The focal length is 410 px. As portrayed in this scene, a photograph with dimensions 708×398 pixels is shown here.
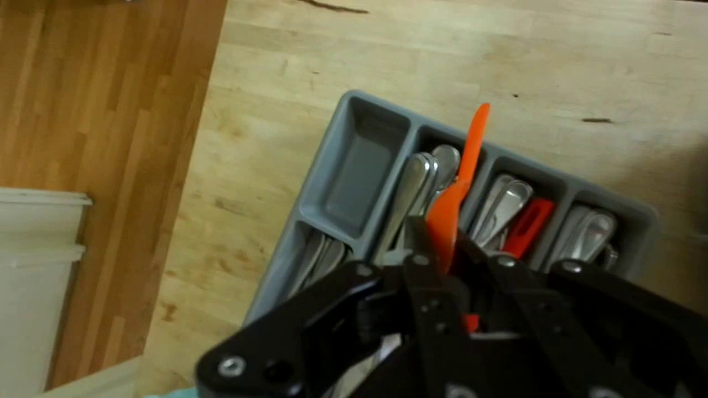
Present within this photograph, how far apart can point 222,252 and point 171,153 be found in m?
1.174

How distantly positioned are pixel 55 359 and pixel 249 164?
167.8cm

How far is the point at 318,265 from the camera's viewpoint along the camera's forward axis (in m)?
0.375

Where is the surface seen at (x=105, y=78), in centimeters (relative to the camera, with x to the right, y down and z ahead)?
(-95.6, -46.4, 154.4)

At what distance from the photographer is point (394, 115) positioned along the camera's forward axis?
34.0 cm

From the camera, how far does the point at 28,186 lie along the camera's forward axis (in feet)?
5.347

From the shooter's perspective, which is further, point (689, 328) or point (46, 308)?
point (46, 308)

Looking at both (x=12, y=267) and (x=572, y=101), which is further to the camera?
(x=12, y=267)

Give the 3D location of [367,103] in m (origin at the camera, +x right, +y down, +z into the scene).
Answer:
(0.009, -0.082, 0.344)

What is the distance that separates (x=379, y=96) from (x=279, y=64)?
0.366ft

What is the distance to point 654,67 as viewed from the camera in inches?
12.71

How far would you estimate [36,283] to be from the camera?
55.53 inches

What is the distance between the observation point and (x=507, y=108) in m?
0.352

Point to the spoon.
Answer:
(469, 152)

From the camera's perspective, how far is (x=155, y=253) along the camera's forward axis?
1448 mm

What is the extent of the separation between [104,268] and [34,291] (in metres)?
0.219

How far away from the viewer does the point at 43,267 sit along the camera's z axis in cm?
141.5

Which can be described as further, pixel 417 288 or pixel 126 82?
pixel 126 82
